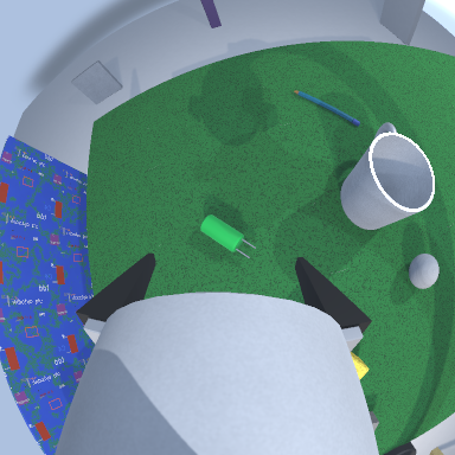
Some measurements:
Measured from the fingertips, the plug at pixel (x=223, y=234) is 113 millimetres away.
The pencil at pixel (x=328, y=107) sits 242 millimetres from the camera.
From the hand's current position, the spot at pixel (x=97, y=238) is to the left.
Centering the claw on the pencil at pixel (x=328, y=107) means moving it 147 millimetres right and 108 millimetres up.
